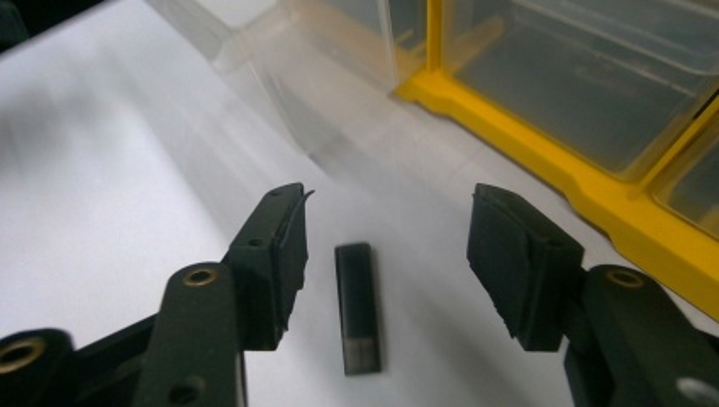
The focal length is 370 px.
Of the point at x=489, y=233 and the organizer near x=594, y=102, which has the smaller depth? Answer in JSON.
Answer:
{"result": "point at x=489, y=233"}
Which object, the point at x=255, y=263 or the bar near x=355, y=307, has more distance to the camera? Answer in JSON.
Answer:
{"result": "bar near x=355, y=307"}
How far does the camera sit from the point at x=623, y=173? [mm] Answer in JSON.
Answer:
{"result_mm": 157}
